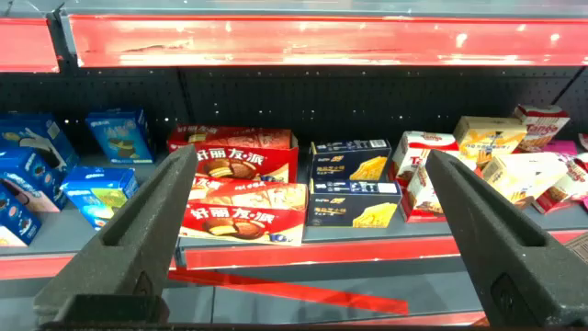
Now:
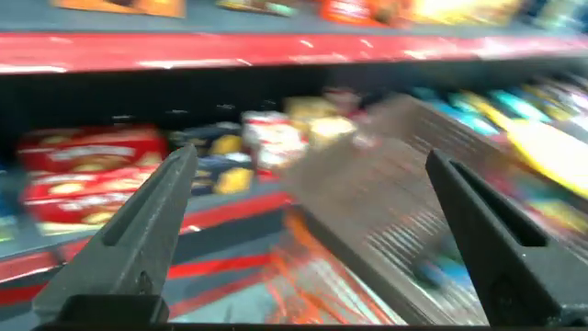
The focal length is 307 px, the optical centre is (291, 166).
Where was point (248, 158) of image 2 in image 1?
[395, 189]
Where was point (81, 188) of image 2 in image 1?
[210, 194]
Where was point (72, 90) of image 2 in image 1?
[219, 88]
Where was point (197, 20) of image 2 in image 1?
[379, 1]
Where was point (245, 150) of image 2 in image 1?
[394, 178]
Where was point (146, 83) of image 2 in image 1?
[291, 84]
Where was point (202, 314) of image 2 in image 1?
out of view
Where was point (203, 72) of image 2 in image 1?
[356, 75]
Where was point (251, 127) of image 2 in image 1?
[407, 150]
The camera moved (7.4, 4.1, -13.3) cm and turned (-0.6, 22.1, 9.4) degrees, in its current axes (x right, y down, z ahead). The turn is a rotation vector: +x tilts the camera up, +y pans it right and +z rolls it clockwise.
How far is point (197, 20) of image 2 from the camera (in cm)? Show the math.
Match in image 1: (379, 1)
Lens distortion: small
Without the rotation = (379, 1) rotated by (0.6, -22.1, -9.4) degrees = (231, -3)
Shift in x = 231 - 197 = 34 px
Pixels from centre = 231 - 291 = -60 px
Depth = (focal length * move right - pixels from centre * move ahead) / shift = (307 * 7.4 - (-60) * (-13.3)) / 34 = (2271.8 - 798) / 34 = 1473.8 / 34 = 43.3 cm
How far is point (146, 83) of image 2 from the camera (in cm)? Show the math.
Match in image 1: (291, 84)
Lens distortion: small
Without the rotation = (291, 84) rotated by (0.6, -22.1, -9.4) degrees = (151, 85)
Shift in x = 151 - 146 = 5 px, too small to triangulate
Depth ~ 70.0 cm
